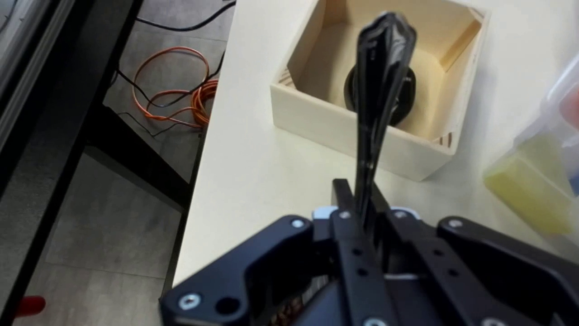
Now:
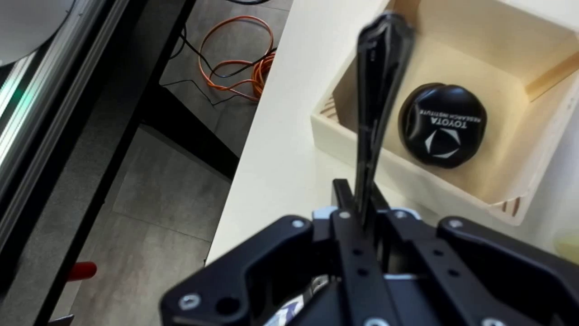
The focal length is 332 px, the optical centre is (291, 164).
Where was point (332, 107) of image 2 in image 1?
[288, 77]
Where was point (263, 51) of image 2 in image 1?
[200, 79]
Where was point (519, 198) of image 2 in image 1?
[450, 133]
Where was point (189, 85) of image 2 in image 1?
[126, 118]
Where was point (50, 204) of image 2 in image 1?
out of view
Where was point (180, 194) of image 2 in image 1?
[125, 232]
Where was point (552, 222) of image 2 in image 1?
[479, 164]
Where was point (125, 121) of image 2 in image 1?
[78, 124]
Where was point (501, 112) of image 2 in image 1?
[425, 82]
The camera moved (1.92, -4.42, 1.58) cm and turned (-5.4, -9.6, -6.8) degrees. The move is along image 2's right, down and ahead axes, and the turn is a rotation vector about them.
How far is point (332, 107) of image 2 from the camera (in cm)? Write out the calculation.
Match in image 1: (288, 77)
Lens distortion: small
Without the rotation = (288, 77) rotated by (5.4, 9.6, 6.8) degrees = (358, 45)
Parallax in y = 45 - 107 = -62 px
Pixels from centre = 45 - 164 = -119 px
Depth = (focal length * move down - pixels from centre * move ahead) / parallax = (332 * (-4.42) - (-119) * 1.58) / (-62) = (-1467.44 - (-188.02)) / (-62) = -1279.42 / (-62) = 20.6 cm
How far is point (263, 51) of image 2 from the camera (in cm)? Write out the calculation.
Match in image 1: (200, 79)
Lens distortion: small
Without the rotation = (200, 79) rotated by (5.4, 9.6, 6.8) degrees = (268, 41)
Parallax in y = 41 - 51 = -10 px
Pixels from centre = 41 - 164 = -123 px
Depth = (focal length * move down - pixels from centre * move ahead) / parallax = (332 * (-4.42) - (-123) * 1.58) / (-10) = (-1467.44 - (-194.34)) / (-10) = -1273.1 / (-10) = 127.3 cm
